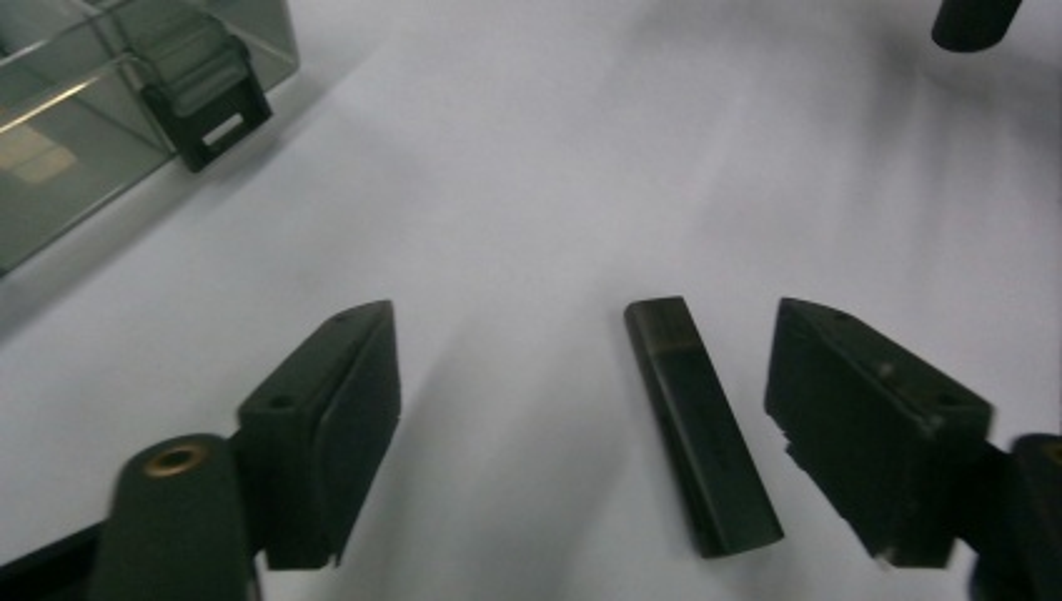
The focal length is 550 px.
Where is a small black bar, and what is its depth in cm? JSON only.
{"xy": [702, 426], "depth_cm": 12.5}
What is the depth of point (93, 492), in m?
0.106
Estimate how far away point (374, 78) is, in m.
0.173
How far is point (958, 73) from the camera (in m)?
0.231
